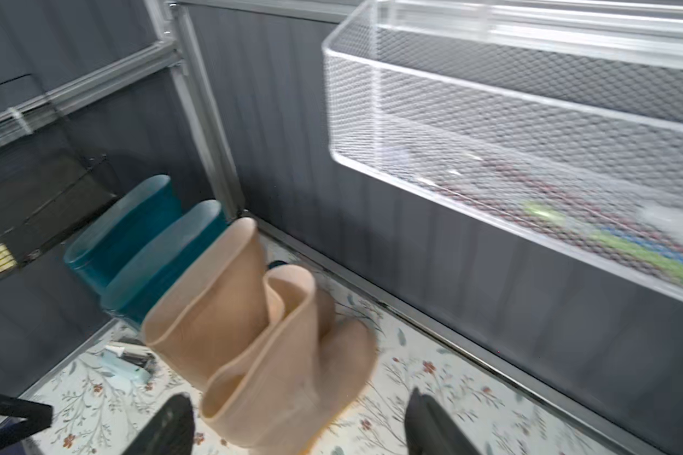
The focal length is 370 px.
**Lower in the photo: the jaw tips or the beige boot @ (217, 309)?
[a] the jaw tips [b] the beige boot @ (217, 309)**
a

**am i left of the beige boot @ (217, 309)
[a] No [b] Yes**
a

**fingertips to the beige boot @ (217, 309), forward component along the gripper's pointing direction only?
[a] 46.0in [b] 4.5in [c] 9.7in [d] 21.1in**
c

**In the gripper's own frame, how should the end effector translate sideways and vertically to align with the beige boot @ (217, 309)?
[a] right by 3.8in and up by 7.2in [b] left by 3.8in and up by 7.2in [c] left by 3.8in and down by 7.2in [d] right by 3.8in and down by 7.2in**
c

